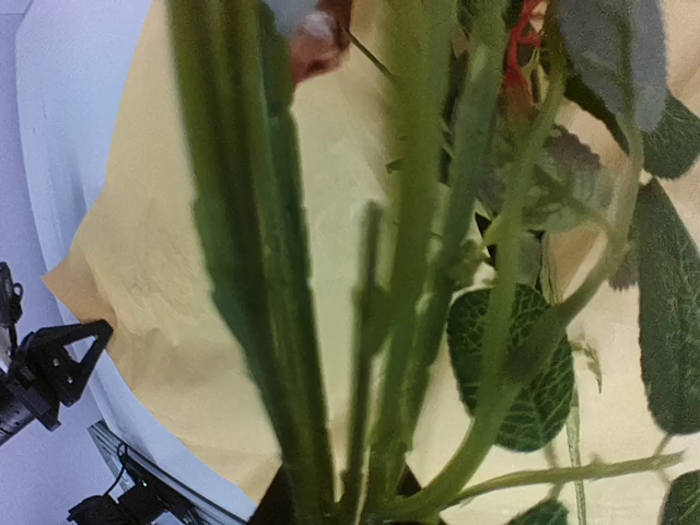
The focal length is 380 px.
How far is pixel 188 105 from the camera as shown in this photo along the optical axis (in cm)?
20.4

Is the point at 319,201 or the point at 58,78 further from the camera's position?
the point at 58,78

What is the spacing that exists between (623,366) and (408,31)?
163mm

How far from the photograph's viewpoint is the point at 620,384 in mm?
129

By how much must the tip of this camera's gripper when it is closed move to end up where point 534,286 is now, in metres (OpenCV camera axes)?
(0.070, -0.043, 0.036)

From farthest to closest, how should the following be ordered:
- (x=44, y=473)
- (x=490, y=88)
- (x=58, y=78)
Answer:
1. (x=44, y=473)
2. (x=58, y=78)
3. (x=490, y=88)

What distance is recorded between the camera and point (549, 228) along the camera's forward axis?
12.0cm

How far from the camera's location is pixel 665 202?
9.5 centimetres

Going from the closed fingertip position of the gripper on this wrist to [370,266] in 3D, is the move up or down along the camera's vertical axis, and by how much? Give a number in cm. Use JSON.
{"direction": "up", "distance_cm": 5.0}

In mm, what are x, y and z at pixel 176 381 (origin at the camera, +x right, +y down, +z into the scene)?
(-141, 100, 290)

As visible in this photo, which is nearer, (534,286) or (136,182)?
(534,286)

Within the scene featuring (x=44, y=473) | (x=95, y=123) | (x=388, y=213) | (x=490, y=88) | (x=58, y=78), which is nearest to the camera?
(x=490, y=88)

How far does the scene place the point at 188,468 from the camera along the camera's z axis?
0.392m

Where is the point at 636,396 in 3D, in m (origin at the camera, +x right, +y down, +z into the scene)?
(0.132, 0.060, 0.126)

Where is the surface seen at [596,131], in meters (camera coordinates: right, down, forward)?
(0.087, -0.045, 0.103)

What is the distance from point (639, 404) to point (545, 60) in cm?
15.0

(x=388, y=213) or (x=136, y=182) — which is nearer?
(x=388, y=213)

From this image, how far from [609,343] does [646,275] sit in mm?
35

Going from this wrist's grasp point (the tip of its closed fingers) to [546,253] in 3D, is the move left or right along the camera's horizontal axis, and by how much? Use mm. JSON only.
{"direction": "right", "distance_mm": 73}

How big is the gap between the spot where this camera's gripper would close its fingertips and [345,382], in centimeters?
11.1

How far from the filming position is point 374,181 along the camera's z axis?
6.35 inches

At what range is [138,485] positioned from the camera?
0.454m

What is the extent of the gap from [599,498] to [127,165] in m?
0.391

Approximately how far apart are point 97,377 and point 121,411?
0.224ft

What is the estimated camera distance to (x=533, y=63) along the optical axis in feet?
0.335

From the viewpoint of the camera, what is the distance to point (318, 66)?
0.149 metres

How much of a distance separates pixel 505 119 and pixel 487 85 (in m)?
0.013
